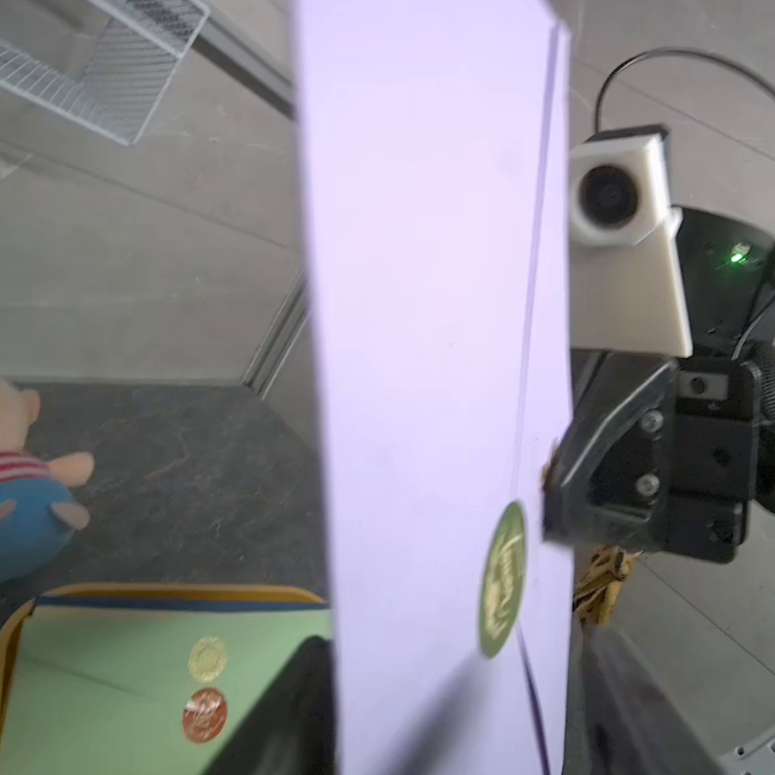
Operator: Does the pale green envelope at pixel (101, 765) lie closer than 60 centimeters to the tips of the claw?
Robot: yes
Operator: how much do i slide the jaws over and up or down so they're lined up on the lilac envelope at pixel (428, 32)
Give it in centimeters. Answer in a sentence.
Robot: Pointing the fingers straight at the lilac envelope at pixel (428, 32) calls for a shift of 0 centimeters left and 9 centimeters up.
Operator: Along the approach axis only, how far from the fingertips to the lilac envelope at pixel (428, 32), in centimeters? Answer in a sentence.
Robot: Looking down the gripper's axis, the fingertips are behind the lilac envelope at pixel (428, 32) by 1 centimeter.
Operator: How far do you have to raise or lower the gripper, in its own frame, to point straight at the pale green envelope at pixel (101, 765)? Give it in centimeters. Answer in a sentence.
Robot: The gripper's vertical error to the pale green envelope at pixel (101, 765), expressed in its own frame, is 24 centimeters down.
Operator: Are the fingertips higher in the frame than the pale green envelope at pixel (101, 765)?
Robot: Yes.
